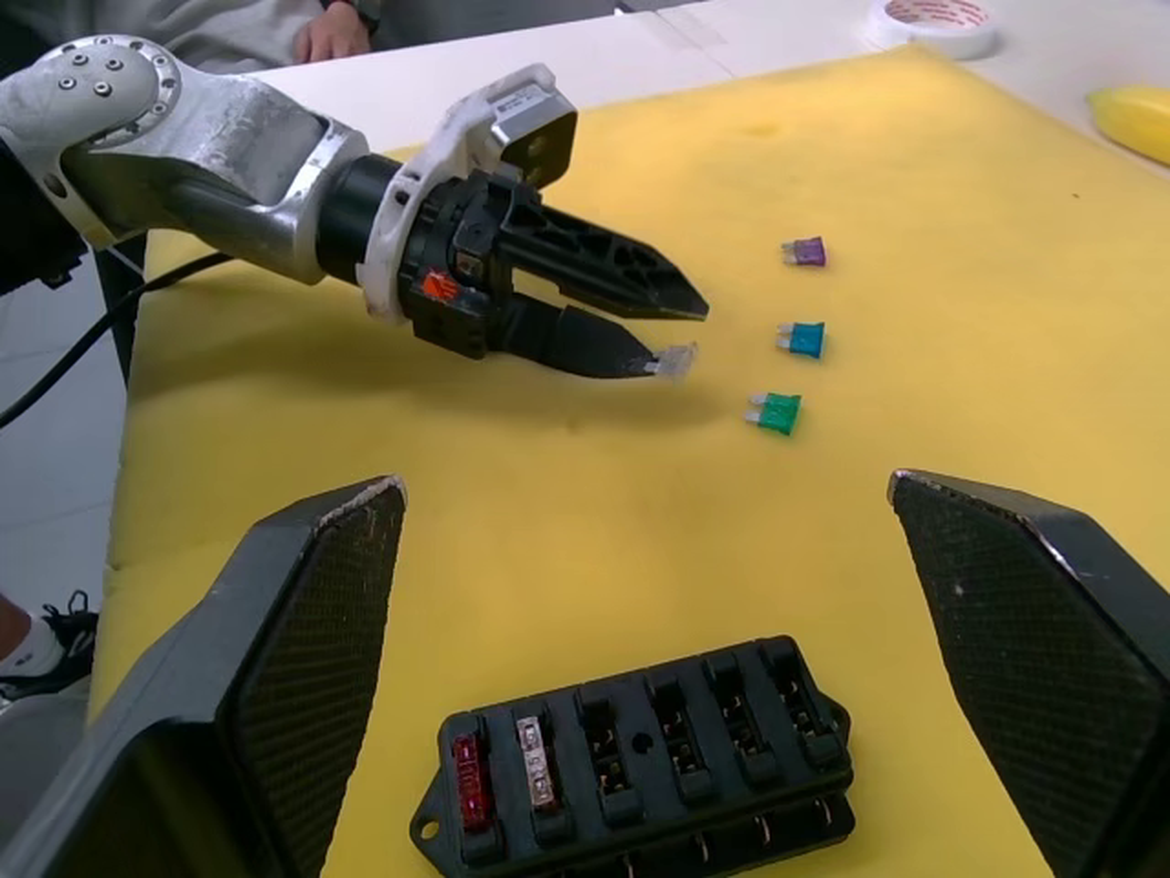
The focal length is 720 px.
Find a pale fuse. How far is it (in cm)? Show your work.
Position in the image: (534, 761)
Edges: (527, 717), (545, 809)
Span in pixels = sqrt((545 - 527)**2 + (809 - 717)**2) = 94 px
Real span ~ 2.0 cm
Distance from the camera = focal length * real span / span in pixels = 720 * 2.0 / 94 = 15.3 cm
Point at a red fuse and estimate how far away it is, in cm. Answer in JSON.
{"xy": [472, 780], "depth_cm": 15.6}
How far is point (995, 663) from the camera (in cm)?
8.1
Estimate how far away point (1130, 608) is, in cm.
6.4
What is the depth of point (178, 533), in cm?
24.2
